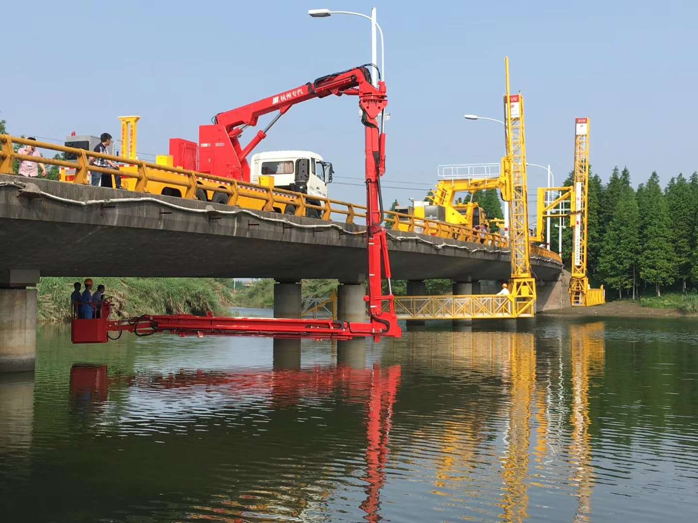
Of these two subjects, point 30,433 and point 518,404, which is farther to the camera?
point 518,404

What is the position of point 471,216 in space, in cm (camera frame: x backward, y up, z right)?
(-7569, 409, 1121)

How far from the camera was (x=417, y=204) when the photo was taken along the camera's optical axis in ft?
236

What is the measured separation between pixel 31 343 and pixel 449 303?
108 ft

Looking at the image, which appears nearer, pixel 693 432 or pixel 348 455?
pixel 348 455

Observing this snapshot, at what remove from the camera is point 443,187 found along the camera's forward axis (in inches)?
2884

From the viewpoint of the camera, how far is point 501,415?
21328 millimetres

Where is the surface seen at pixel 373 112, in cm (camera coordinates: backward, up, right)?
(-3123, 563, 94)

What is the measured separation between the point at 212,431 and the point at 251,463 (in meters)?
3.35

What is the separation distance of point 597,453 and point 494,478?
10.7ft

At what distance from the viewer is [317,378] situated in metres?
29.6

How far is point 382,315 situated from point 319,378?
3.28 meters

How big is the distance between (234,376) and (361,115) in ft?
35.6

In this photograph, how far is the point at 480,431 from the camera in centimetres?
1900

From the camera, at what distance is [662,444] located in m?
17.9

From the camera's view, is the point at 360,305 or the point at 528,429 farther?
the point at 360,305

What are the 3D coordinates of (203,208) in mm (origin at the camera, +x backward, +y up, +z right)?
(-25547, 1619, -4470)

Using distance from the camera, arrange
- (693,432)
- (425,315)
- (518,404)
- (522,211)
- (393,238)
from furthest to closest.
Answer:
(522,211) → (425,315) → (393,238) → (518,404) → (693,432)

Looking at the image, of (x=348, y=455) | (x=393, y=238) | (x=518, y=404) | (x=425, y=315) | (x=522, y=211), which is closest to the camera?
(x=348, y=455)

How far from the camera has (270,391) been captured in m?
26.0

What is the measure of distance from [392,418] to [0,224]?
10.9 meters

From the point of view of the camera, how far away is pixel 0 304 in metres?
26.2

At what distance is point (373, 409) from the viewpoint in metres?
22.1
